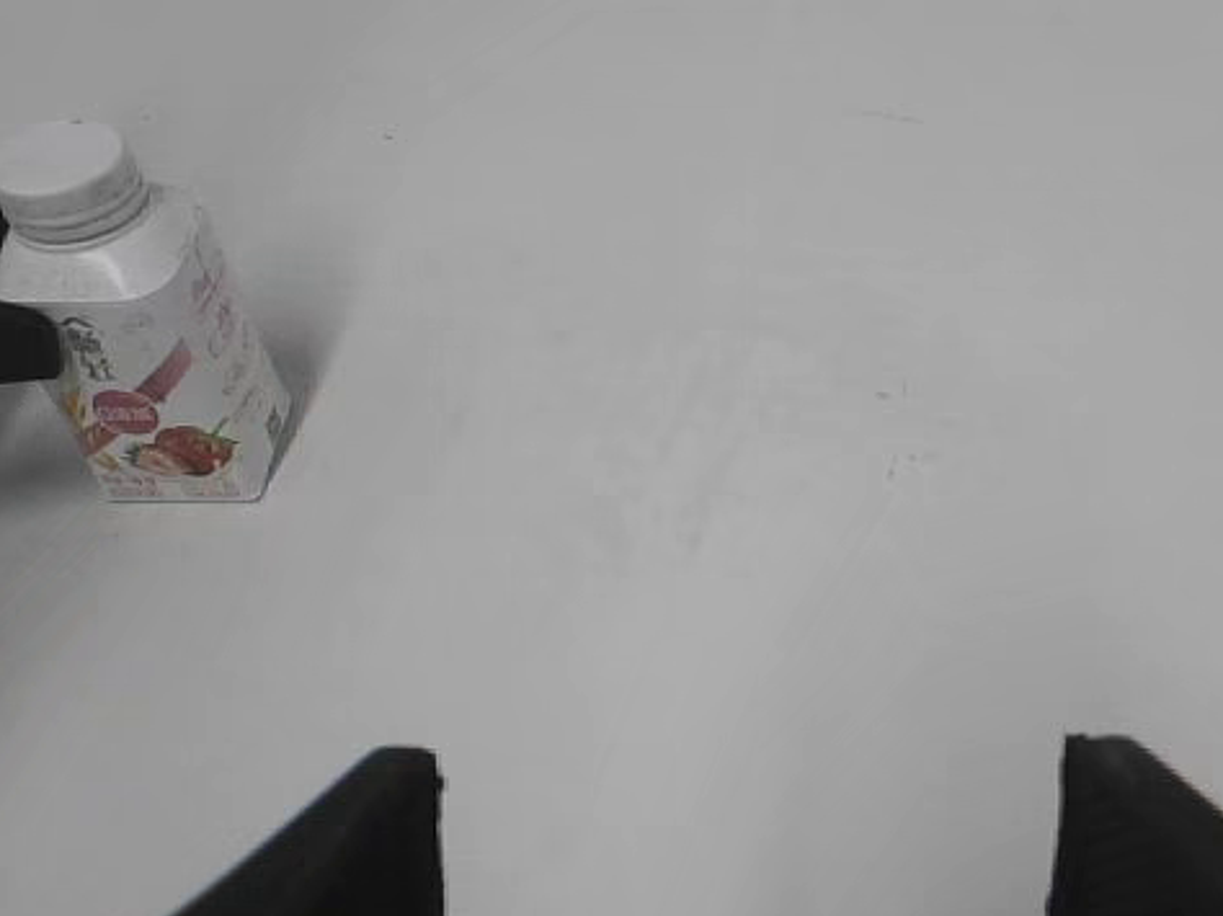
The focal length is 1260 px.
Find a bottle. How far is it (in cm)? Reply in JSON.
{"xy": [153, 349], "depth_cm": 39.0}
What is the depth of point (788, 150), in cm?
55.4
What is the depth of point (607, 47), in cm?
60.4
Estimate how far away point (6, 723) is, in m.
0.393
